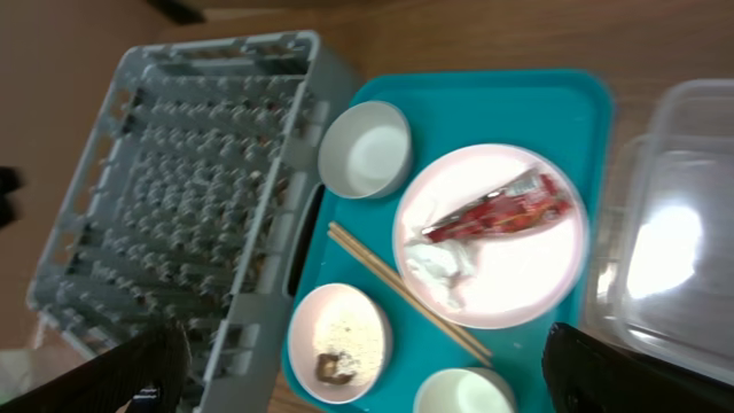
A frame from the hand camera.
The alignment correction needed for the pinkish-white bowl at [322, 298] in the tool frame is 0.049 m left and 0.204 m down.
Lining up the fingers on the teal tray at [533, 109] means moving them 0.178 m right and 0.000 m up.
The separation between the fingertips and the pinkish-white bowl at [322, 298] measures 0.344 m.
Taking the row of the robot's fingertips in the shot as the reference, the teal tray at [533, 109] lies above it.
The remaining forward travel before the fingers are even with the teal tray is 0.329 m.
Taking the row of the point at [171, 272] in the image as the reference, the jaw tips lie below it.
